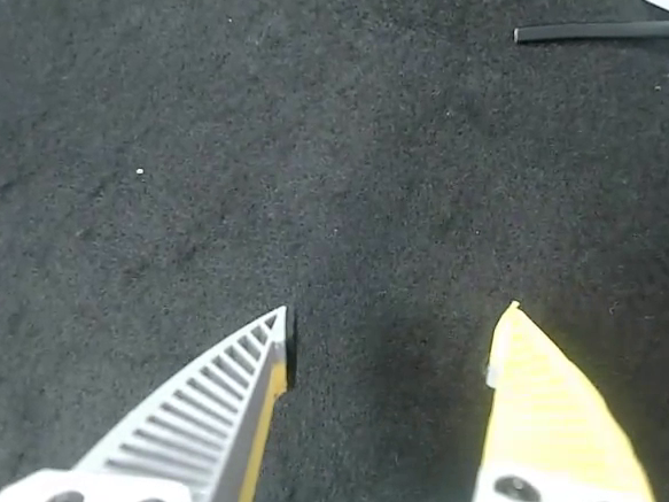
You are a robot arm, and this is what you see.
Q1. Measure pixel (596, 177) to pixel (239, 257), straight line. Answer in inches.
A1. Approximately 4.6 in.

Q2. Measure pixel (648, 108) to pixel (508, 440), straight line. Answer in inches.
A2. Approximately 5.2 in.

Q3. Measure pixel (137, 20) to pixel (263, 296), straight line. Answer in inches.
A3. Approximately 4.3 in.

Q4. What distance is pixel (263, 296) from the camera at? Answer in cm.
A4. The depth is 16.6 cm.

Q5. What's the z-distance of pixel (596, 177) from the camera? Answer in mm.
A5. It's about 169 mm away.

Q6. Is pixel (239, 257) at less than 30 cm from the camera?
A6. yes

